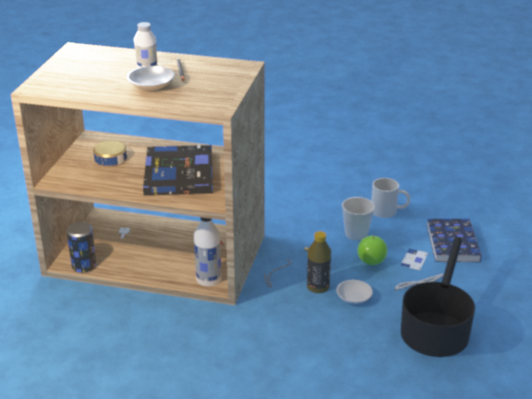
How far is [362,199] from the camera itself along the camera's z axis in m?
2.509

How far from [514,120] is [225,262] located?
1297mm

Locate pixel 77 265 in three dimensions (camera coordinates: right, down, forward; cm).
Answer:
(-49.0, 17.2, 232.5)

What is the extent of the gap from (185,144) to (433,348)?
2.781ft

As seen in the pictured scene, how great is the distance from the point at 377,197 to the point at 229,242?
23.29 inches

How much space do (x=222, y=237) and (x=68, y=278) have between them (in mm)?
432

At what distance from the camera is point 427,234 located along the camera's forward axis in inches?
99.29

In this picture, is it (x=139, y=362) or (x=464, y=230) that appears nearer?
(x=139, y=362)

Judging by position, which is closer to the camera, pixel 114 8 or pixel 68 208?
pixel 68 208

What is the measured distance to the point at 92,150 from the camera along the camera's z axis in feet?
7.802

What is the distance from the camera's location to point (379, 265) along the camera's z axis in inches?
94.45

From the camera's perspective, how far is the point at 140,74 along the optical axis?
7.021ft

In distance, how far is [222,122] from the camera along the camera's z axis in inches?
78.16

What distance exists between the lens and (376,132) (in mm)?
3041

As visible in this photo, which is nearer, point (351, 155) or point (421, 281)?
point (421, 281)

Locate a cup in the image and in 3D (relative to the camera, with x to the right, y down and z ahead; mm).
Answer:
[357, 217], at (251, 49, 2443)

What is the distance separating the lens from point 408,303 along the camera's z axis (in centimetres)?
218.2

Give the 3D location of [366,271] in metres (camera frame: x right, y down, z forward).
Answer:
(0.269, 0.191, 2.377)
